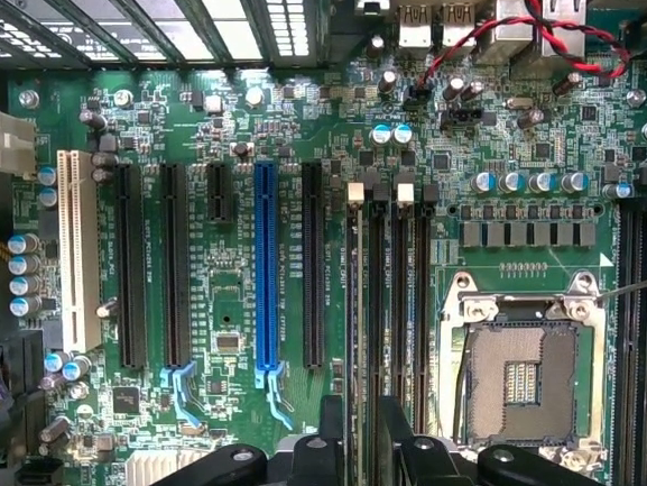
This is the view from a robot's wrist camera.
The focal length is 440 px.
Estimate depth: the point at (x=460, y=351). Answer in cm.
Around 20.0 cm.
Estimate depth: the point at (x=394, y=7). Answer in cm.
Around 17.8 cm.
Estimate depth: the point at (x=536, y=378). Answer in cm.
Around 20.1 cm.
